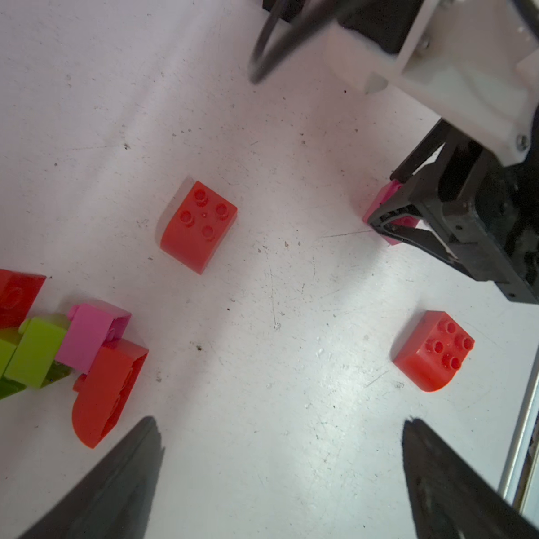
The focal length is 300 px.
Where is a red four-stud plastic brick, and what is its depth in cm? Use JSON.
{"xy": [430, 358], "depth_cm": 20.9}
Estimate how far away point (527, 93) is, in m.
0.111
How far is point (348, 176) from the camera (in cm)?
23.3
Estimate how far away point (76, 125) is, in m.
0.206
